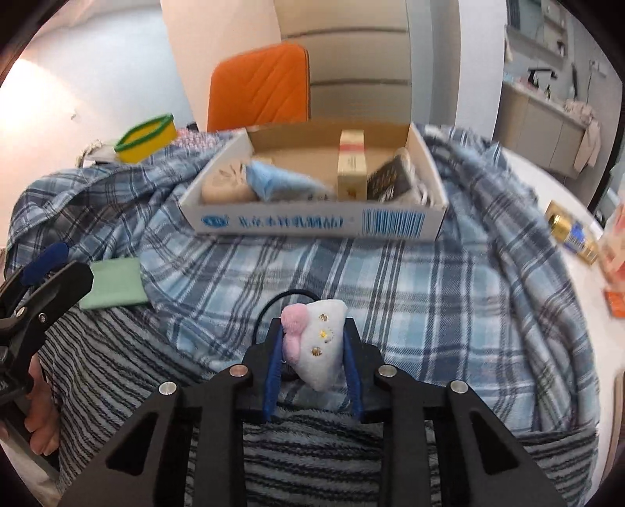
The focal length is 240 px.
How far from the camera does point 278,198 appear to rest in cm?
18.4

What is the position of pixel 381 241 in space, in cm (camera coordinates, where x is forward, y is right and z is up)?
(19.2, 5.7, 1.8)

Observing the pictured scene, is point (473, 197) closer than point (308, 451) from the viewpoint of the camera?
No

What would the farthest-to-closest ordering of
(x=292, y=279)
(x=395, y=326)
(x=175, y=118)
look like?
1. (x=175, y=118)
2. (x=292, y=279)
3. (x=395, y=326)

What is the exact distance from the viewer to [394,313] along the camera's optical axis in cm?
15.4

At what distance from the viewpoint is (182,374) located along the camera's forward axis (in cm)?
12.1

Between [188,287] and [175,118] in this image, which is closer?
[188,287]

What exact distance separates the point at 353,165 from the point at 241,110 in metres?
0.50

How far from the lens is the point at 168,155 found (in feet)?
1.19

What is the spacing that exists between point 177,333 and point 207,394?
103 mm

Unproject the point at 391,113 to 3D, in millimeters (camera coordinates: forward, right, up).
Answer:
(864, 349, 657)

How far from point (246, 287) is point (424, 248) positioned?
14.7 cm

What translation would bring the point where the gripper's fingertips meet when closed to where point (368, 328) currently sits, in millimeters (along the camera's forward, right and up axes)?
(21, 36, -6)

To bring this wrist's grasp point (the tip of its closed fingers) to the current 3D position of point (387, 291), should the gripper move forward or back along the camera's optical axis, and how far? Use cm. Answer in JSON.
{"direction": "forward", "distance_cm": 3.7}

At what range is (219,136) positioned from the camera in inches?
16.34

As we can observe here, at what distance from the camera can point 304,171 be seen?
0.916 ft

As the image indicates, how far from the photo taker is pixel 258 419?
64mm

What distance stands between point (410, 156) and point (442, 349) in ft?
0.77

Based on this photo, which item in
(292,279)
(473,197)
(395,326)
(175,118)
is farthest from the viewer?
(175,118)

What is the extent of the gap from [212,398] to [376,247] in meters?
0.16

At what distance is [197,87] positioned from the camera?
1234 mm

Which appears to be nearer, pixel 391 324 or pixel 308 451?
pixel 308 451

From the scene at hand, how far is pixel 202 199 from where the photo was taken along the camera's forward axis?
23.8 cm

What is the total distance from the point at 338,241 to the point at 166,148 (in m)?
0.41

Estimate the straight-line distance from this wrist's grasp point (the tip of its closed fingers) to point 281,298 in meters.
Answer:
0.05

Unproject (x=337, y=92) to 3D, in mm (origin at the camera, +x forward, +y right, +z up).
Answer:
(835, 106, 730)

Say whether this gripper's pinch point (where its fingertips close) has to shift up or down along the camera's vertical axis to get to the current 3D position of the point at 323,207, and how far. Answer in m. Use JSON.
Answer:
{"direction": "up", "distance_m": 0.079}
